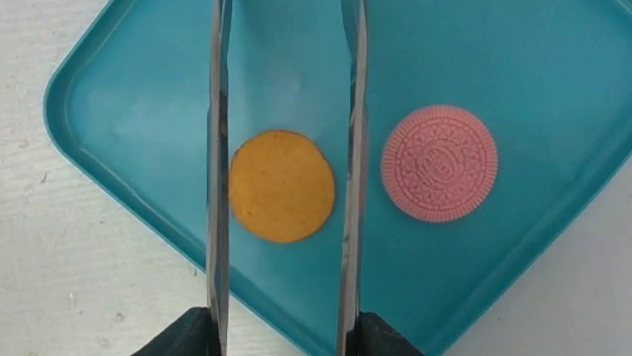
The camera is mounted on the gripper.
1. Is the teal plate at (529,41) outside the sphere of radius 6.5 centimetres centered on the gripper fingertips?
yes
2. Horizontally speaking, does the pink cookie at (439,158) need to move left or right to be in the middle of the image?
left
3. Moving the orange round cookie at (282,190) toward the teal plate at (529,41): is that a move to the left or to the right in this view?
right
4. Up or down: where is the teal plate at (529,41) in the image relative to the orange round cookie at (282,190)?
up
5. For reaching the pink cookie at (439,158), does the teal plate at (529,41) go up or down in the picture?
down
